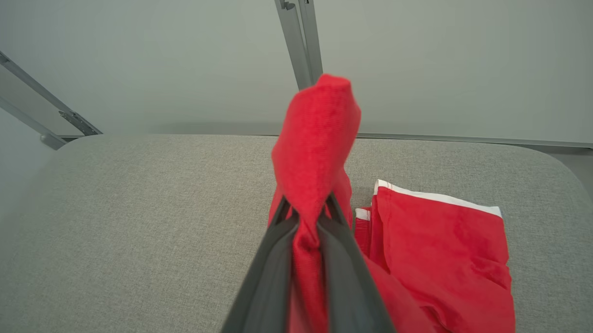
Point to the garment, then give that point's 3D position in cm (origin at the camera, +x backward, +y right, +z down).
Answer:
(441,248), at (-25.1, 15.5, 8.8)

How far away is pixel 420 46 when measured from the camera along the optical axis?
0.46m

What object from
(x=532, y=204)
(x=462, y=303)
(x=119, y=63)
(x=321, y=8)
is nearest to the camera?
(x=462, y=303)

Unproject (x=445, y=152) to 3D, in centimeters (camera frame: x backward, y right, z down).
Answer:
(-34.3, 21.7, -2.1)

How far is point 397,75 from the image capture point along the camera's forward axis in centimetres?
52.1

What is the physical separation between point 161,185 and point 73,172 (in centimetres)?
20.8

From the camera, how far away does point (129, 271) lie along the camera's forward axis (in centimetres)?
31.9

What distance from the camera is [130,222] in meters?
0.36

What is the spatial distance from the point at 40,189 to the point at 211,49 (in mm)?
443

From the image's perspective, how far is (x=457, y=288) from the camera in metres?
0.22

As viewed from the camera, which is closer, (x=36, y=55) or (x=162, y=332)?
(x=162, y=332)

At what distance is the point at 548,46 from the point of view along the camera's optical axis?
1.258ft

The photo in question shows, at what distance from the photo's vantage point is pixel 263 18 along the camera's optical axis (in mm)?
472

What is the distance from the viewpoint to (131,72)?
0.66 meters

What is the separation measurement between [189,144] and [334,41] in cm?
35.0

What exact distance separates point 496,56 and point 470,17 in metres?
0.10

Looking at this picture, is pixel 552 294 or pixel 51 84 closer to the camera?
pixel 552 294

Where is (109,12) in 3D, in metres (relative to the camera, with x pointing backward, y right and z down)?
(-0.503, -0.409, -0.336)
